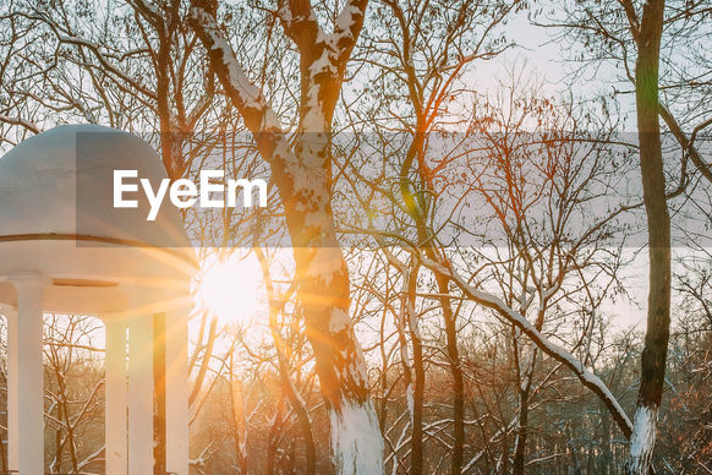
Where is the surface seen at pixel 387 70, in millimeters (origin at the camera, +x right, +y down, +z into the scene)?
(655, -3581, 21309)

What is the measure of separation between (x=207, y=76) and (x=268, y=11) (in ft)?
8.13

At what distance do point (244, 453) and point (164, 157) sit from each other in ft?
30.2

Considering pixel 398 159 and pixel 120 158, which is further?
pixel 398 159

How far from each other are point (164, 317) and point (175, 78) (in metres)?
8.39

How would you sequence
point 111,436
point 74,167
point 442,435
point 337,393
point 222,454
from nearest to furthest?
point 337,393 → point 74,167 → point 111,436 → point 442,435 → point 222,454

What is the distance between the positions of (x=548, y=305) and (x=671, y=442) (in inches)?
965

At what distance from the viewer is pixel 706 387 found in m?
29.7

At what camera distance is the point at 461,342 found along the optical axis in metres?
27.3

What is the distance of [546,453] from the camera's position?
4603cm

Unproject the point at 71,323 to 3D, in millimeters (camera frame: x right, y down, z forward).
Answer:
(-7947, 2393, 27737)

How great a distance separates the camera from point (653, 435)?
12.3m

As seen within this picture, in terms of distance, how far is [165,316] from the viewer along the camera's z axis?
52.4 feet

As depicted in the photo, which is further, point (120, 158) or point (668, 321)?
point (120, 158)

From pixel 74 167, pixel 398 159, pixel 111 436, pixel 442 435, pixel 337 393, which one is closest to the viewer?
pixel 337 393

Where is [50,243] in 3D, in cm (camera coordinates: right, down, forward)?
(-424, 7, 1373)

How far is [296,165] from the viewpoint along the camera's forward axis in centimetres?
1222

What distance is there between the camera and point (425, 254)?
644 inches

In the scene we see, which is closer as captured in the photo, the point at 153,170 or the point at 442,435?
the point at 153,170

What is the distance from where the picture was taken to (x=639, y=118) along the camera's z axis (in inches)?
511

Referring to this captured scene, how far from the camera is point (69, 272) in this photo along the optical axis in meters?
14.0

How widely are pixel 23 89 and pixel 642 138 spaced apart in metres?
15.9

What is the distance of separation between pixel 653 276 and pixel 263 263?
12473 mm
